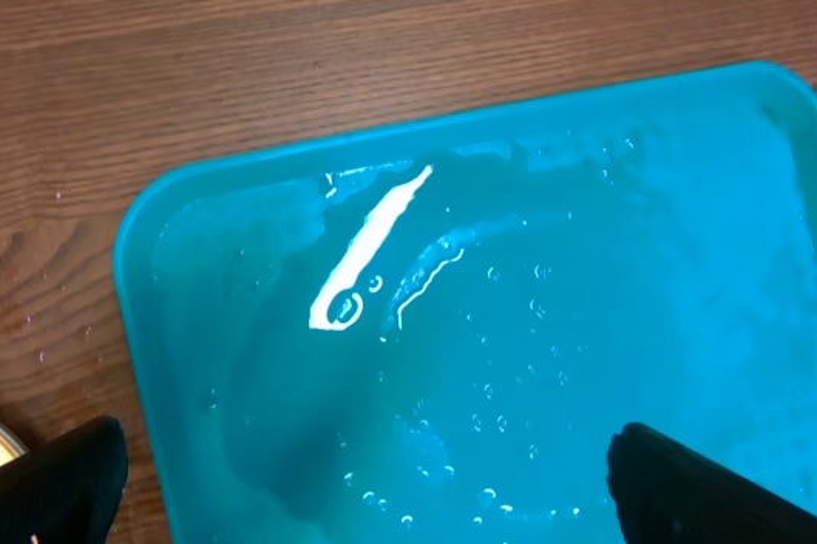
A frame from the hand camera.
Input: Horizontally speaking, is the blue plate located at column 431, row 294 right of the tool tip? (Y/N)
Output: Y
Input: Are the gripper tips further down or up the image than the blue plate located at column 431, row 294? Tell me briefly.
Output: In the image, the gripper tips appear further down.
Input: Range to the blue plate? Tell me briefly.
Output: It's about 271 mm away.
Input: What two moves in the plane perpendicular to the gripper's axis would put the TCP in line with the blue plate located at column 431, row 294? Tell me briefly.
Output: You'd move 34 mm to the right and 60 mm down.
